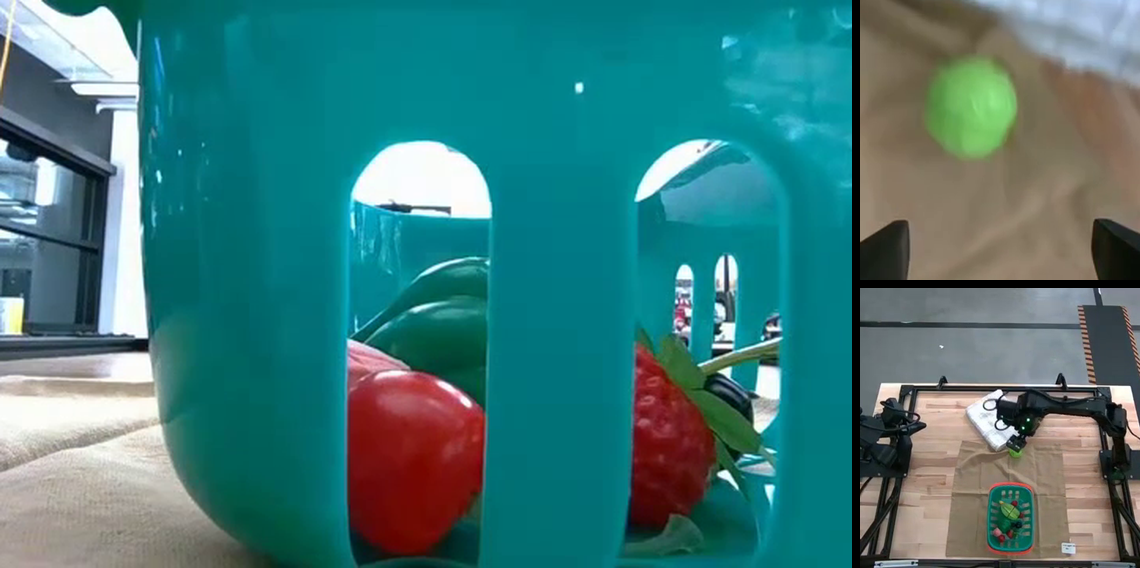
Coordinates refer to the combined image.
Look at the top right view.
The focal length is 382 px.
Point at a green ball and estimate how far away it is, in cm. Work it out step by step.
Location: (970, 104)
Endpoints: (971, 57), (971, 157)
Size in the image = 157 - 57 = 100 px
True size: about 5.3 cm
Depth = focal length * true size / size in the image = 382 * 5.3 / 100 = 20.2 cm
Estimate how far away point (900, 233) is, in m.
0.096
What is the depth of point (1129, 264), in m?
0.085
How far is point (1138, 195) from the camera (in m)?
0.237
